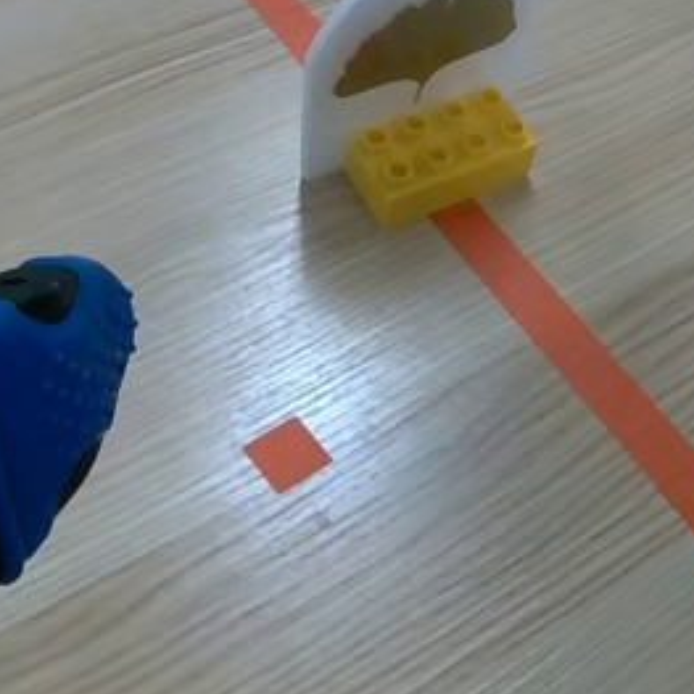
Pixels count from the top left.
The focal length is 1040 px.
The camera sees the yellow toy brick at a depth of 37.6 centimetres.
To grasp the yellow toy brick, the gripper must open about 3.6 centimetres.
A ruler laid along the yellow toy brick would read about 6.8 centimetres.
